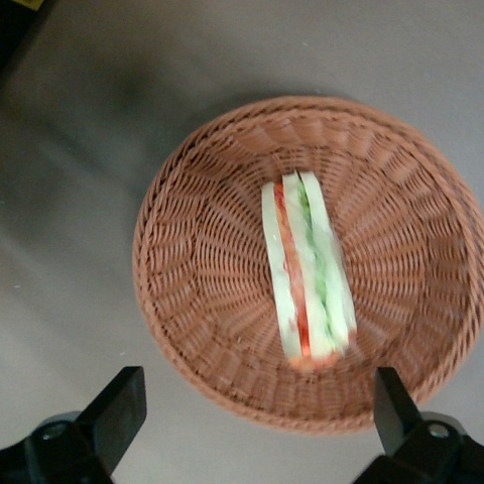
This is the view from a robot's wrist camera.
(1) What does the basket measure across?
[a] 18.4 centimetres
[b] 29.0 centimetres
Solution: b
(2) How far is it from the basket at (190,303) over to the sandwich at (307,271)?
[a] 15.4 centimetres
[b] 1.6 centimetres
[c] 7.3 centimetres
[d] 3.4 centimetres
Solution: a
